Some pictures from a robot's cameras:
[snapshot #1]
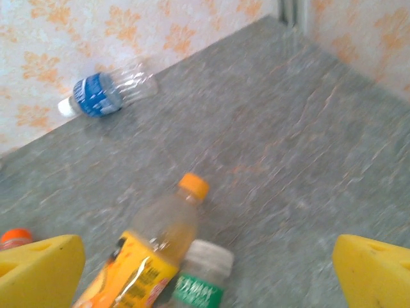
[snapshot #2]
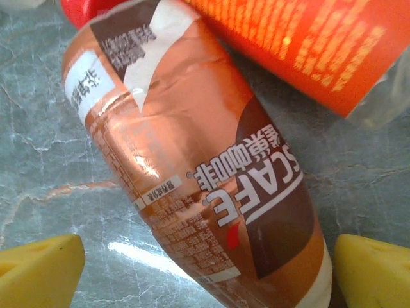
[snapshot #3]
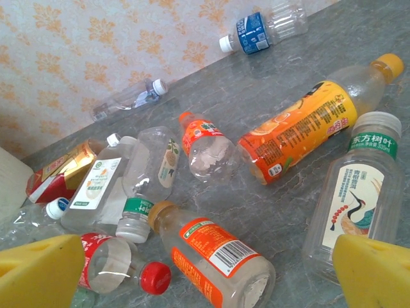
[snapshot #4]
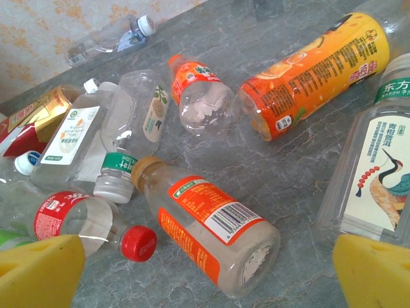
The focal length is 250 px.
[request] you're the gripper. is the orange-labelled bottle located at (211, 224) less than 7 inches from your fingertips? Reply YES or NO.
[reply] YES
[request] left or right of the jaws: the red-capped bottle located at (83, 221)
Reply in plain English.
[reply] For the red-capped bottle located at (83, 221), it's left.
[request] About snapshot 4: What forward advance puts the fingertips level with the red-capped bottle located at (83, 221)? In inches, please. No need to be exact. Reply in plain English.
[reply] 5 inches.
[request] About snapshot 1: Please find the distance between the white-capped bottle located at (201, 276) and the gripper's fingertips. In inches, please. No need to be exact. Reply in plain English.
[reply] 5 inches away.
